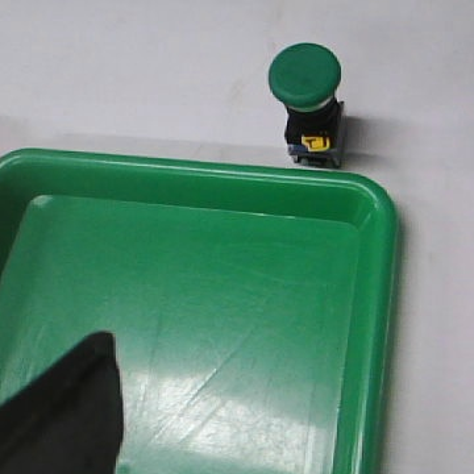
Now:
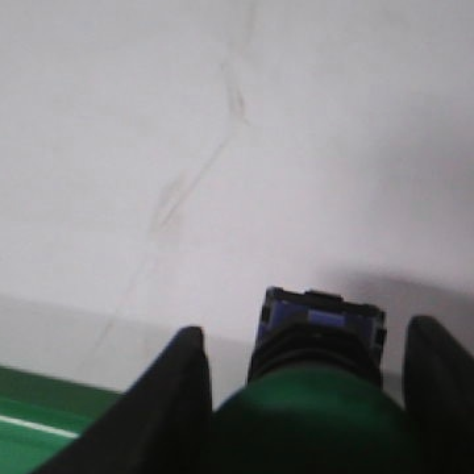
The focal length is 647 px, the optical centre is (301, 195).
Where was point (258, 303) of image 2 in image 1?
[281, 130]
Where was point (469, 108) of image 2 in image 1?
[382, 40]
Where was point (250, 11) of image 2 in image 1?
[278, 9]
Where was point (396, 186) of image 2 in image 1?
[350, 74]
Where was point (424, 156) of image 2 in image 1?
[362, 60]
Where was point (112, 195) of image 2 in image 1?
[206, 88]
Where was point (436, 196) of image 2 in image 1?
[369, 76]
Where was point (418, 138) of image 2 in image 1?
[359, 54]
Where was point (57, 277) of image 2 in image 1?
[174, 126]
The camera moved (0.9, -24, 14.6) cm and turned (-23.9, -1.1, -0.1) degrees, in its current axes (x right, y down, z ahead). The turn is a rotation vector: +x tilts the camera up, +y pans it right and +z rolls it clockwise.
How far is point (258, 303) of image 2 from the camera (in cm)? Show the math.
Same point in image 1: (281, 130)
Lens distortion: small
Without the rotation = (281, 130) rotated by (23.9, 1.1, 0.1) degrees = (292, -173)
Disparity in y = -173 - 303 = -476 px
Pixels from centre = -173 - 195 = -368 px
Depth = (focal length · move down - pixels from centre · move ahead) / disparity = (647 · (-24) - (-368) · 14.6) / (-476) = (-15528 - (-5372.8)) / (-476) = -10155.2 / (-476) = 21.3 cm
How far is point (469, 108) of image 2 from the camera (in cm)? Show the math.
Same point in image 1: (382, 40)
Lens distortion: small
Without the rotation = (382, 40) rotated by (23.9, 1.1, 0.1) degrees = (415, -300)
Disparity in y = -300 - 108 = -408 px
Pixels from centre = -300 - 195 = -495 px
Depth = (focal length · move down - pixels from centre · move ahead) / disparity = (647 · (-24) - (-495) · 14.6) / (-408) = (-15528 - (-7227)) / (-408) = -8301 / (-408) = 20.3 cm
